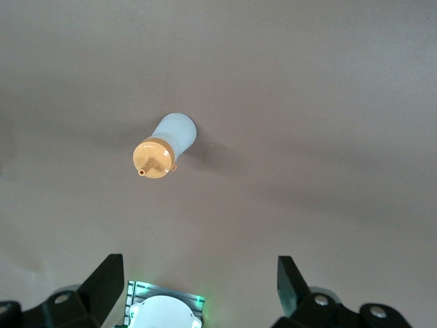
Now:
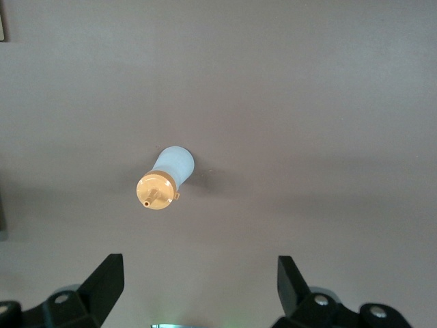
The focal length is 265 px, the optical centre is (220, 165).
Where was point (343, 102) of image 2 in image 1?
[361, 100]
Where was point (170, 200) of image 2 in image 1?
[166, 171]
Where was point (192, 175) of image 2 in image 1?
[192, 146]
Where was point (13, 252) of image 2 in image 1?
[2, 189]
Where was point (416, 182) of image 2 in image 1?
[414, 194]
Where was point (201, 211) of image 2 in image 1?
[194, 183]
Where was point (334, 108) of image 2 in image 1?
[351, 105]
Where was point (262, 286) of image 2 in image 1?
[241, 264]
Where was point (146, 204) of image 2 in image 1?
[141, 173]
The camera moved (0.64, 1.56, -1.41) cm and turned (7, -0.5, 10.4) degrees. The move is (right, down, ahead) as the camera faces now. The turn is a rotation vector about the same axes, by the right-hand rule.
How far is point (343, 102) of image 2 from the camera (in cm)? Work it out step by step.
In image 1: (361, 100)
Lens distortion: small
With the camera's turn undone = (361, 100) rotated by (-7, 0.5, -10.4) degrees = (349, 109)
Shift in y = 109 - 102 = 7 px, too small to triangulate
Depth ≈ 47.6 cm
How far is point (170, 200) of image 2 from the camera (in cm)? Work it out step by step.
In image 1: (166, 171)
Lens distortion: small
With the camera's turn undone = (166, 171) rotated by (-7, 0.5, -10.4) degrees = (173, 213)
Shift in y = 213 - 200 = 13 px
Pixels from centre = 213 - 165 = 48 px
Depth = (focal length · move down - pixels from centre · move ahead) / shift = (265 · 1.56 - 48 · (-1.41)) / 13 = (413.4 - (-67.68)) / 13 = 481.08 / 13 = 37.0 cm
